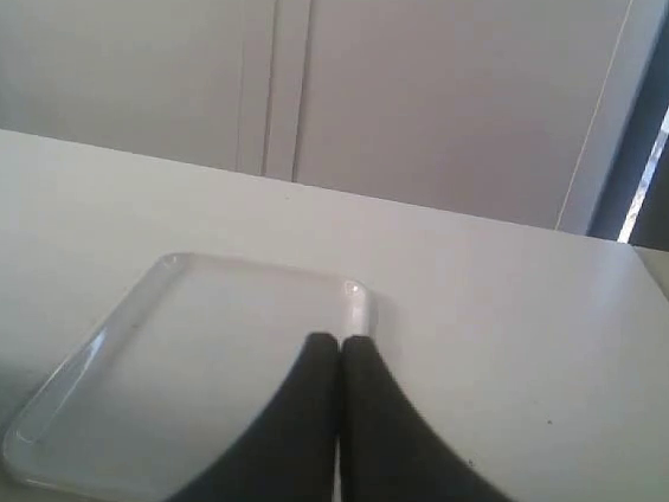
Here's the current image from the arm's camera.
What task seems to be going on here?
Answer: Unclear; the gripper isn't visibly holding anything
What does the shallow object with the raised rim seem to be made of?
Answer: Smooth plastic, by the look of it
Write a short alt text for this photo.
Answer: A dark gripper points toward a shallow, empty tray on a pale tabletop.
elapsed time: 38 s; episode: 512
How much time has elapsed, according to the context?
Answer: 38 s
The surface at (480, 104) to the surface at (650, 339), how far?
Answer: 46.8 cm.
